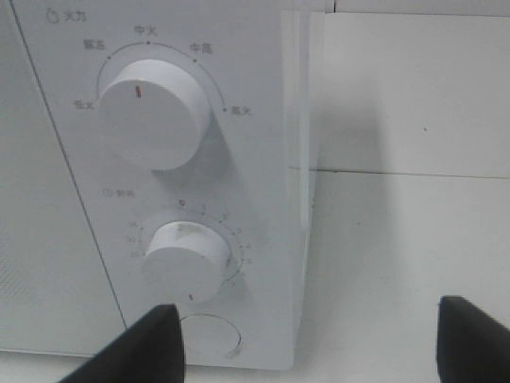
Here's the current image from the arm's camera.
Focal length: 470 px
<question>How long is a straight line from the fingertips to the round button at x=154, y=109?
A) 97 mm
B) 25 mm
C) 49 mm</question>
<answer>A</answer>
